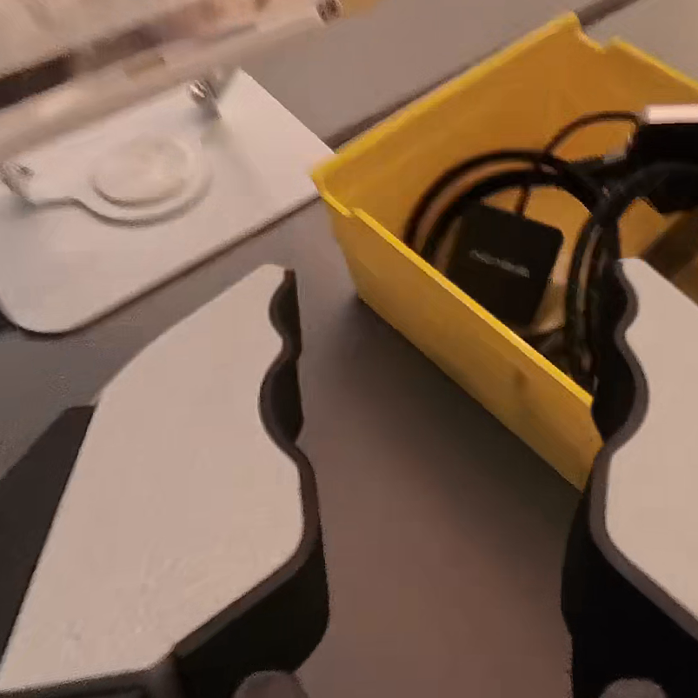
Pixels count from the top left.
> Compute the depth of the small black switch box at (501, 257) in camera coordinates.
398 mm.
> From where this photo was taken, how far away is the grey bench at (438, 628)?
331 mm.
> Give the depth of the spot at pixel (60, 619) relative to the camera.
71 mm.
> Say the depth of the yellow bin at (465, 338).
337 mm.
